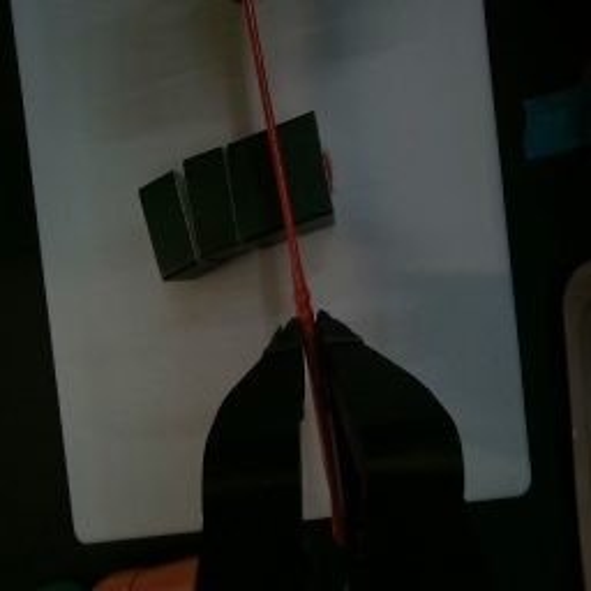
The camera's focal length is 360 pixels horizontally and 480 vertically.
What's the distance from my viewpoint to the spot at pixel x=206, y=208?
=> Estimated at 6.7 inches.
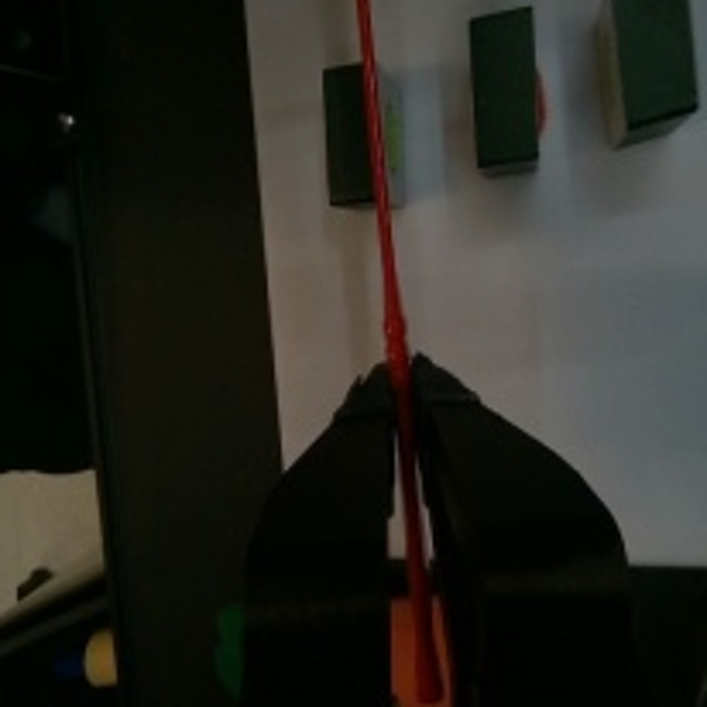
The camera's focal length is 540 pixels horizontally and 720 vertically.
What's the distance from my viewpoint to the spot at pixel x=163, y=169?
=> Estimated at 10.1 inches.
